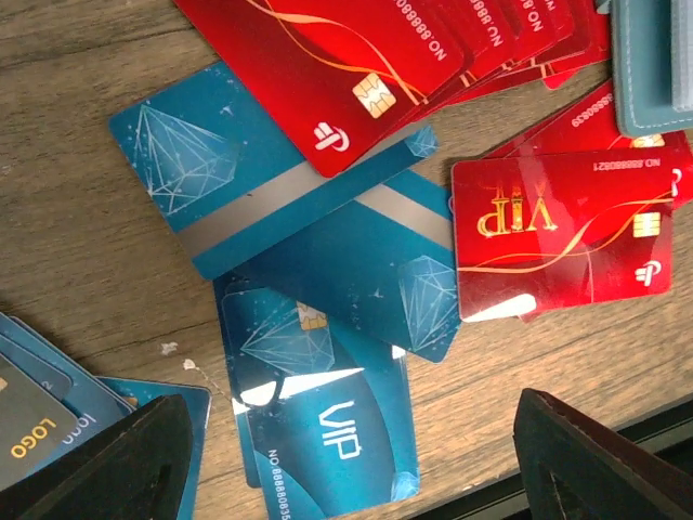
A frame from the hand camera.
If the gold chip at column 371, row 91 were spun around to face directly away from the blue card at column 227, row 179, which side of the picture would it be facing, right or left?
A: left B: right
B
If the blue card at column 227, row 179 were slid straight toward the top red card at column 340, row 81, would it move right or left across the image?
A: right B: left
A
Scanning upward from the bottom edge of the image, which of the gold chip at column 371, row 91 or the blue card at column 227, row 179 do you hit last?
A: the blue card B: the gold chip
B
